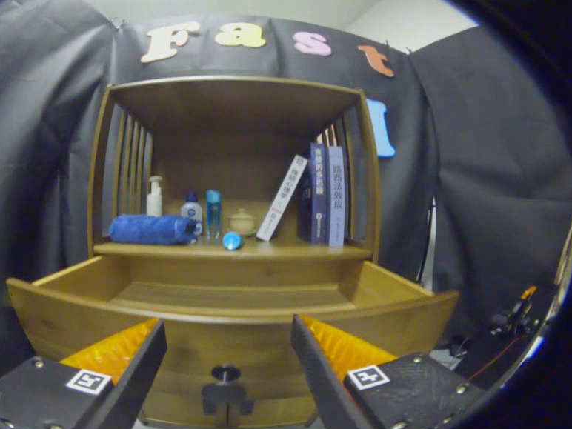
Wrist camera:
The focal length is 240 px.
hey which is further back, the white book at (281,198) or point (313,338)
white book at (281,198)
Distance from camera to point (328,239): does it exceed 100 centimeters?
nope
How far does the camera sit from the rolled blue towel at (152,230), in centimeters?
40.5
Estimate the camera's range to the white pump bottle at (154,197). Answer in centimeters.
58.1
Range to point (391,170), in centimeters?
96.5
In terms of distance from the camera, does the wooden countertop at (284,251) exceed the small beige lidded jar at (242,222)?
nope
